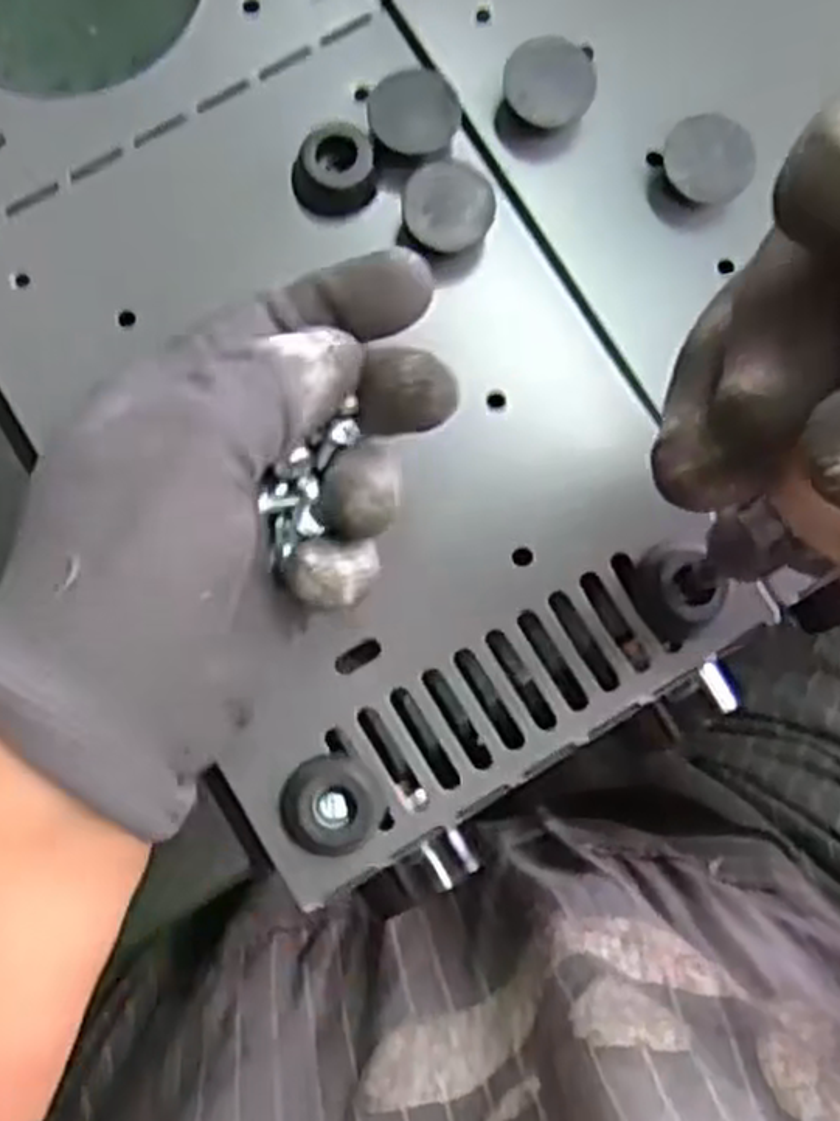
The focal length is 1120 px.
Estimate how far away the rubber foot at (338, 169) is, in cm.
30.9
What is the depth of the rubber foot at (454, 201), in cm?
30.4
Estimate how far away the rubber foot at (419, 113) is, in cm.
31.1
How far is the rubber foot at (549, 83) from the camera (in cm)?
31.1
